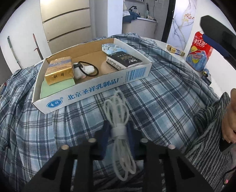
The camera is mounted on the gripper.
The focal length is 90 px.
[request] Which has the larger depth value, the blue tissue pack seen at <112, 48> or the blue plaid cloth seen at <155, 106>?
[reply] blue tissue pack
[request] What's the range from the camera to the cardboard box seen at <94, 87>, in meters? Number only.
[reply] 0.147
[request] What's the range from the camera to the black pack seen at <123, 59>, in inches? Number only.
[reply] 6.5
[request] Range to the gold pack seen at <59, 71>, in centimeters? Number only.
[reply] 12.4
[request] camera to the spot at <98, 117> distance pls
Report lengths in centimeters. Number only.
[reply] 14.1
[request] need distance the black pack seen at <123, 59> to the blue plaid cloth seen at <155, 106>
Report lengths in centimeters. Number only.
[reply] 10.6
